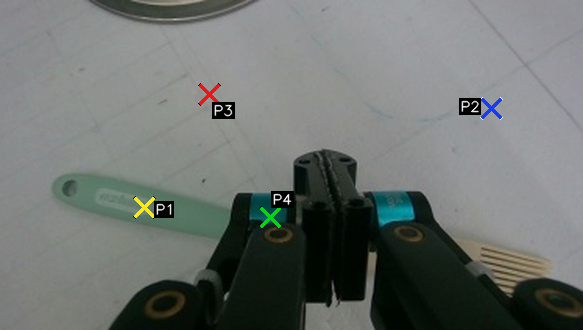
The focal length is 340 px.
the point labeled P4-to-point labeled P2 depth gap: 7.5 cm
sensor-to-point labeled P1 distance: 13.7 cm
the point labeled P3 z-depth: 15.4 cm
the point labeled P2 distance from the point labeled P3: 12.5 cm
